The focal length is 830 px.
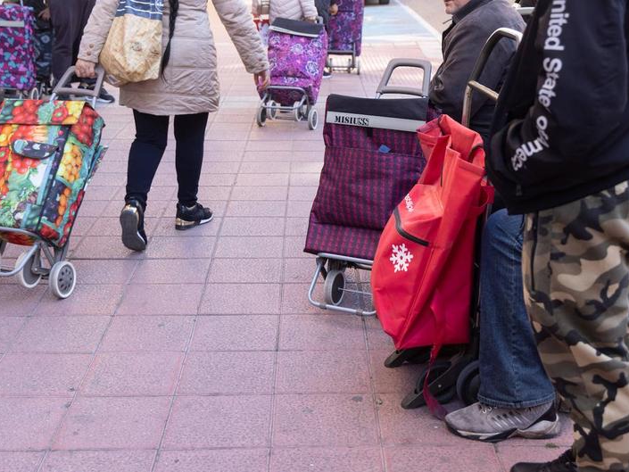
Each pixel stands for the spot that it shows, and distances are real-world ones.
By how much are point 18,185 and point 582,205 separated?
285 centimetres

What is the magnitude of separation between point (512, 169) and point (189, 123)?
10.1ft

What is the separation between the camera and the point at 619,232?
2178 mm

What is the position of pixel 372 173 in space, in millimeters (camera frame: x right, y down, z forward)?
(262, -282, 3733)

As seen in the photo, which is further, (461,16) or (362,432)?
(461,16)

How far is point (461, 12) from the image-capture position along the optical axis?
12.1 feet

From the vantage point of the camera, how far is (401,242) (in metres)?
3.09

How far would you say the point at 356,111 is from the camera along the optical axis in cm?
372

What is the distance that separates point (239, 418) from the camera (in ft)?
10.4

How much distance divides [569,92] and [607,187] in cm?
30

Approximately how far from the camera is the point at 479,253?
10.4 ft

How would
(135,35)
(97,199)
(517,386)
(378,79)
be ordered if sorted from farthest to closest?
(378,79), (97,199), (135,35), (517,386)

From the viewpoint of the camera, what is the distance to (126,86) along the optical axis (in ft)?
15.7

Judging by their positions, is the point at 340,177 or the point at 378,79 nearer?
the point at 340,177

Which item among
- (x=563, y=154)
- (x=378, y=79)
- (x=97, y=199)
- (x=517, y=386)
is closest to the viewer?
(x=563, y=154)

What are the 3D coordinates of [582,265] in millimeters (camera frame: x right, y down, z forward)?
(723, 79, 2233)

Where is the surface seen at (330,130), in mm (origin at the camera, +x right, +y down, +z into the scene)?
(74, -487, 3828)

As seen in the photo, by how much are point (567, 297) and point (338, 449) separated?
111cm

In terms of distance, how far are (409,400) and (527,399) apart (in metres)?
0.47

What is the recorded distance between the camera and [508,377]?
2.96m

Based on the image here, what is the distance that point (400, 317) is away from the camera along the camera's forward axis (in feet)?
10.2

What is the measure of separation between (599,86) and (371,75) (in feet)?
30.7
